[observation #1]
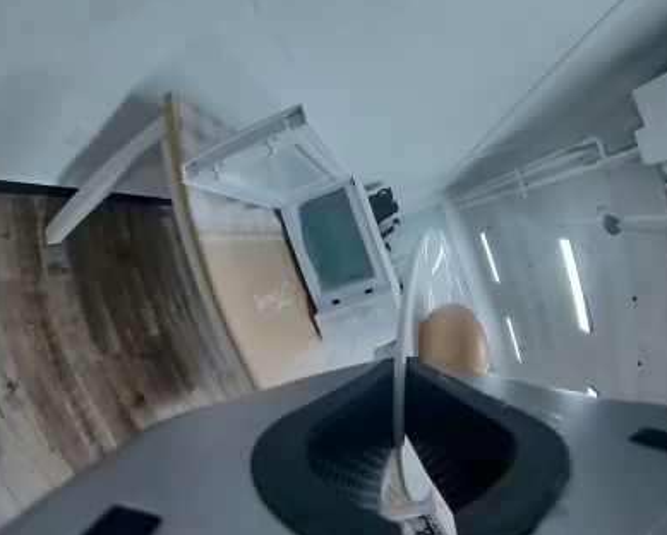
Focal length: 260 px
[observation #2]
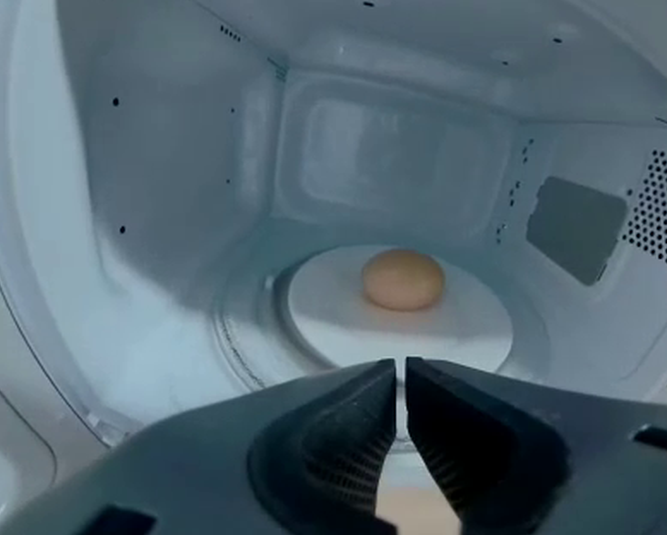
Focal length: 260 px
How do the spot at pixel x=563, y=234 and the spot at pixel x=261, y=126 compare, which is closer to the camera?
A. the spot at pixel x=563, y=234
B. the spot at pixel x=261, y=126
A
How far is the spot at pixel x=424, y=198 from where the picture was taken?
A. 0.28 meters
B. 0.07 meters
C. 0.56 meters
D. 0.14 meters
A
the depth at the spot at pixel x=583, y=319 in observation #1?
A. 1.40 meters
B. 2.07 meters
B
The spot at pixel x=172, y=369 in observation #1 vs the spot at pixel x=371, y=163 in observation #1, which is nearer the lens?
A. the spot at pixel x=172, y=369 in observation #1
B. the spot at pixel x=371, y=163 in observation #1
A
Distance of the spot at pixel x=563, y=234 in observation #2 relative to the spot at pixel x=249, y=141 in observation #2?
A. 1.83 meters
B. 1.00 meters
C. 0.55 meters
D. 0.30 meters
D
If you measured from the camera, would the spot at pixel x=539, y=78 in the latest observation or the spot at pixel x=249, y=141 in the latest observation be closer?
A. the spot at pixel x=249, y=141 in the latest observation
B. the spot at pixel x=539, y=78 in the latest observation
B
